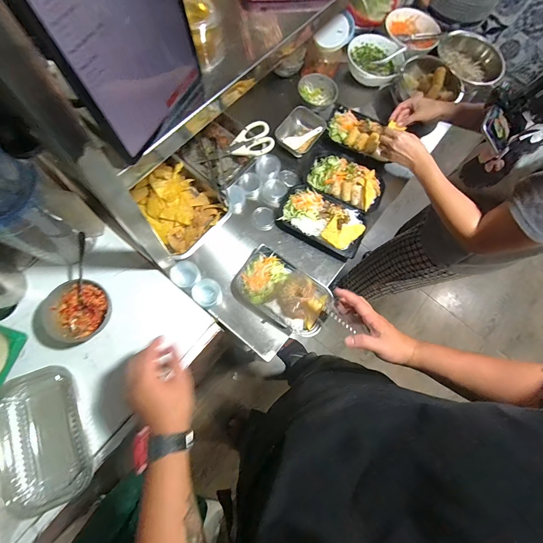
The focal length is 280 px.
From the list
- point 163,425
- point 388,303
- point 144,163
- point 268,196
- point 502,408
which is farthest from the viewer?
point 388,303

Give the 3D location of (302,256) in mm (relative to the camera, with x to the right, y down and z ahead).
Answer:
(80, -38, 726)

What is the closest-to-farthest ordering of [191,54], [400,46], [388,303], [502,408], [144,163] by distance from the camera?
[502,408], [191,54], [144,163], [400,46], [388,303]

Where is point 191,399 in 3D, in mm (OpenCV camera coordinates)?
(-123, 196, 434)

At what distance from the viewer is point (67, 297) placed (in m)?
0.539

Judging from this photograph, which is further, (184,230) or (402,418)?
(184,230)

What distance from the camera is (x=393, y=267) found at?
3.269 ft

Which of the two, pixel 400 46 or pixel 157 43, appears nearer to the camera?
pixel 157 43

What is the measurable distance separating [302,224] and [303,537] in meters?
0.590

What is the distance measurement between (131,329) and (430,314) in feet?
5.245

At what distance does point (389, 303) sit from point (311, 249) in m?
1.070

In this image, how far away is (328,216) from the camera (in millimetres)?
710

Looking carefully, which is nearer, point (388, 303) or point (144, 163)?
point (144, 163)

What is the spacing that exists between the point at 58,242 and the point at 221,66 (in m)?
0.540

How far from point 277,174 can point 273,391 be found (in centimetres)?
109.4

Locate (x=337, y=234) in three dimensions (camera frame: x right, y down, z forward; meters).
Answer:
(0.164, -0.093, 0.709)

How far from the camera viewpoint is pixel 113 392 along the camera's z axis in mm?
551

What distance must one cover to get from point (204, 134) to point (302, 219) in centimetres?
37.1

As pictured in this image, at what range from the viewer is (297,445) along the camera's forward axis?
0.308 metres

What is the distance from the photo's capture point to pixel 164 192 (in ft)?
2.239

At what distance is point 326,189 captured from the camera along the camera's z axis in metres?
0.757

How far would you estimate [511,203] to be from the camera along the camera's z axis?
1.690ft

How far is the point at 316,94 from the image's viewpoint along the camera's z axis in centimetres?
82.9
